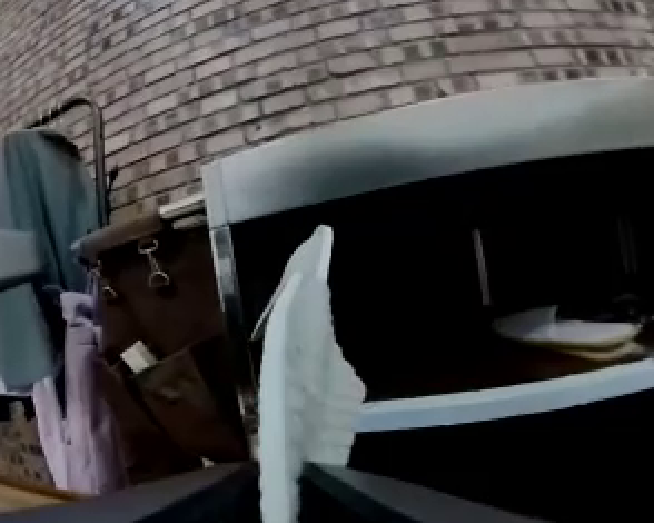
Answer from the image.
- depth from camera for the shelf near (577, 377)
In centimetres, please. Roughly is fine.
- It's roughly 32 centimetres from the lens.
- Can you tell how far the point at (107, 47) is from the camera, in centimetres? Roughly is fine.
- The camera is 95 centimetres from the point at (107, 47).
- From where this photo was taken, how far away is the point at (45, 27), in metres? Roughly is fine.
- That's 1.01 metres.
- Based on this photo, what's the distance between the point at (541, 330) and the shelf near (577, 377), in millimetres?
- I get 156 millimetres.
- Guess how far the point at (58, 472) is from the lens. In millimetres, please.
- 537 millimetres, roughly.
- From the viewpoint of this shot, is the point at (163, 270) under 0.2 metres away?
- no
